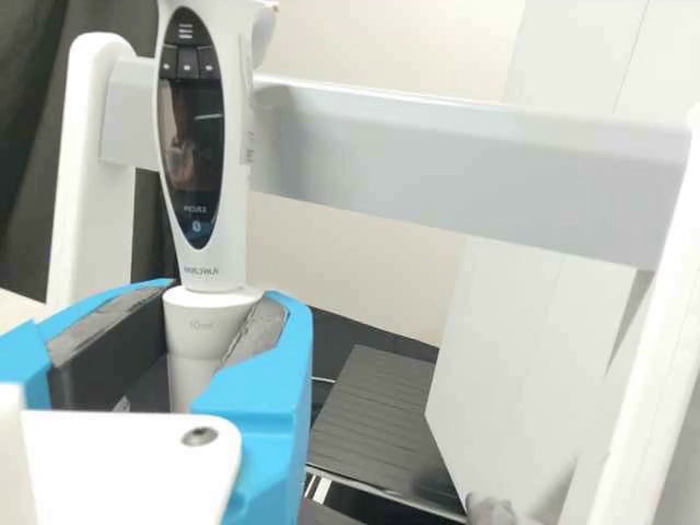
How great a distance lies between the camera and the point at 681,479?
0.722 ft

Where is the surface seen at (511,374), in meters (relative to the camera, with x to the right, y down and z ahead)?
(0.117, 0.084, 0.356)

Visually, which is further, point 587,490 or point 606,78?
point 606,78

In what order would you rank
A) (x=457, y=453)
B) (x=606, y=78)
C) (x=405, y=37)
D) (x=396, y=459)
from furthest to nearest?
1. (x=405, y=37)
2. (x=396, y=459)
3. (x=457, y=453)
4. (x=606, y=78)

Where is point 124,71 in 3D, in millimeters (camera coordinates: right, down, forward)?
(-110, -92, 231)

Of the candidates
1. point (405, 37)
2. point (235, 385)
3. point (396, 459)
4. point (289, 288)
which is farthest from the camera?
point (289, 288)

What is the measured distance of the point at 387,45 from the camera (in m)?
0.940

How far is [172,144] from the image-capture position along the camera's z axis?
11.4 centimetres

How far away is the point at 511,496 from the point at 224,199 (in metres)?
0.320

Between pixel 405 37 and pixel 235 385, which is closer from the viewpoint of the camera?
pixel 235 385

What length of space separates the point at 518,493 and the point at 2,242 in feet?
3.382

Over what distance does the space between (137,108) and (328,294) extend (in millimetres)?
930

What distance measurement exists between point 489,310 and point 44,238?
870 millimetres

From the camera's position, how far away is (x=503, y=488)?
352mm

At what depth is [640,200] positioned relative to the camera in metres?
0.170

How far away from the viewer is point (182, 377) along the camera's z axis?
0.128m

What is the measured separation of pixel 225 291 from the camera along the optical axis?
0.417 feet

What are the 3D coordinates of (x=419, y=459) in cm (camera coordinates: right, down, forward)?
(7.2, 21.8, 52.7)

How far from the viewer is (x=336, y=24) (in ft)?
3.162

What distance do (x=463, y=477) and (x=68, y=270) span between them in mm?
351

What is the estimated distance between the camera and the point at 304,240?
3.680ft

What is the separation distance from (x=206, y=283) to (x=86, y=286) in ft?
0.520
